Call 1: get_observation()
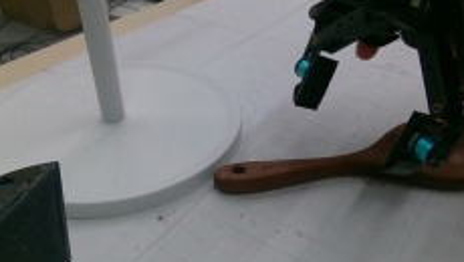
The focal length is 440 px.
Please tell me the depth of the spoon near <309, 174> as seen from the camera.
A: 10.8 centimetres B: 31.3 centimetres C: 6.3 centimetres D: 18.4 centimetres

B: 31.3 centimetres

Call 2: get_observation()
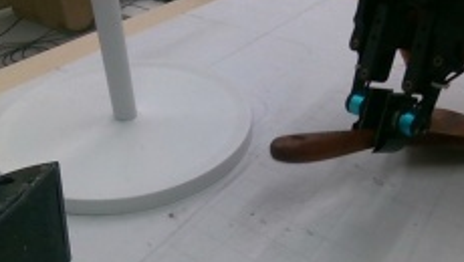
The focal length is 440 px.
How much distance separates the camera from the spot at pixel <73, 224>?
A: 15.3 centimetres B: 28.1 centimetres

B: 28.1 centimetres

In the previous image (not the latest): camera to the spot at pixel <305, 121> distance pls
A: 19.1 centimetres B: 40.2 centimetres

B: 40.2 centimetres

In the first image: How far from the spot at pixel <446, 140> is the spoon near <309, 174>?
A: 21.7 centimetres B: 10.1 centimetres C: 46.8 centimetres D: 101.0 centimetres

B: 10.1 centimetres

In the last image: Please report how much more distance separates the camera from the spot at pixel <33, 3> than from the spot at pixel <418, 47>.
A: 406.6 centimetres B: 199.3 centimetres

B: 199.3 centimetres

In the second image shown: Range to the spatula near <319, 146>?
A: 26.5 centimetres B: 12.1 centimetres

A: 26.5 centimetres

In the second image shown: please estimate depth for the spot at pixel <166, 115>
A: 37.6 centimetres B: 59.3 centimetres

A: 37.6 centimetres

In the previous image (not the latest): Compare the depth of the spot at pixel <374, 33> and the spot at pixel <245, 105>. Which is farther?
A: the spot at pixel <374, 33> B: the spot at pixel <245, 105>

B: the spot at pixel <245, 105>

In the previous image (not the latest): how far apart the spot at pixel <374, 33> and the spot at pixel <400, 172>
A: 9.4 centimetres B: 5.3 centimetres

A: 9.4 centimetres

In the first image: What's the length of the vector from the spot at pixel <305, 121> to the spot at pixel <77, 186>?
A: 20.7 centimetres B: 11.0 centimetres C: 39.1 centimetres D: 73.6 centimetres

A: 20.7 centimetres

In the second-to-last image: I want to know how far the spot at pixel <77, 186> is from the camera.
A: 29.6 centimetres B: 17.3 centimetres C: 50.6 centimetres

A: 29.6 centimetres

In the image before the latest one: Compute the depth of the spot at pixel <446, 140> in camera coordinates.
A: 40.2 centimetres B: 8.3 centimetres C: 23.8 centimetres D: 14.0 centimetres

C: 23.8 centimetres

